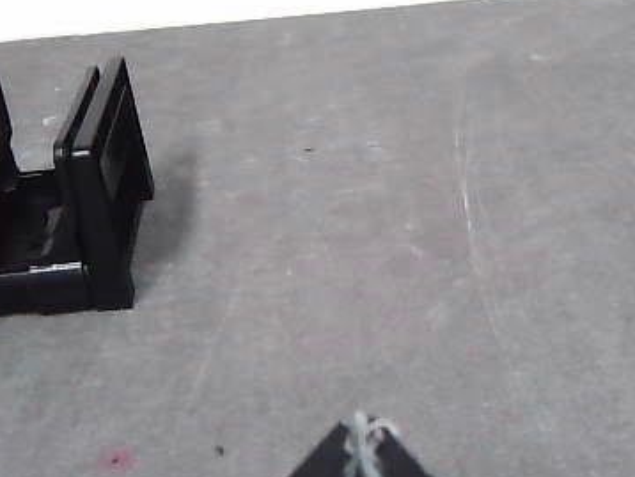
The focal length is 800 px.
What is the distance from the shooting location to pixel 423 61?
24.26 inches

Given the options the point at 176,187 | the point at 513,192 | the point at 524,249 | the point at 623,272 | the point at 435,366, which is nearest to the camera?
the point at 435,366

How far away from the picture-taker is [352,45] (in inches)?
25.86

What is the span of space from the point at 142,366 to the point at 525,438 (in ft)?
0.511

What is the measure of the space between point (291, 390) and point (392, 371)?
41mm

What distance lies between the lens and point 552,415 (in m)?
0.285

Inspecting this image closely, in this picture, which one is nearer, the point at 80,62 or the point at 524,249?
the point at 524,249

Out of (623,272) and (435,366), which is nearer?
(435,366)

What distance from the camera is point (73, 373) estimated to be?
33.0 cm

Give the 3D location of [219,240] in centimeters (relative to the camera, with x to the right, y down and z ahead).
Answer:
(-5.0, 0.1, 41.1)

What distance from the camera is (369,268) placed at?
0.378 metres

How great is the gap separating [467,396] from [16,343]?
19.3 centimetres

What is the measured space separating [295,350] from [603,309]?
13.3 cm

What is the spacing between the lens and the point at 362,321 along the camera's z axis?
1.124ft

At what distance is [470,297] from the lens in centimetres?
35.1

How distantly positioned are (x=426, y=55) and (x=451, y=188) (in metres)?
0.217

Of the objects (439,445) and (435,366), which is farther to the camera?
(435,366)

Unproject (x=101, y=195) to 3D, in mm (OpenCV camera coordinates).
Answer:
(-89, -17, 341)

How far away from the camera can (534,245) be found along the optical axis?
382mm

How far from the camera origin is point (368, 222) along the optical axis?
415 mm

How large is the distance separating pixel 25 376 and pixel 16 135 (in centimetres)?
25.9

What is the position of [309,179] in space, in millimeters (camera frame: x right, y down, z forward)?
(-4, -33, 460)

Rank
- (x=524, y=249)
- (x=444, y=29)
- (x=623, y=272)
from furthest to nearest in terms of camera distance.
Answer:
1. (x=444, y=29)
2. (x=524, y=249)
3. (x=623, y=272)
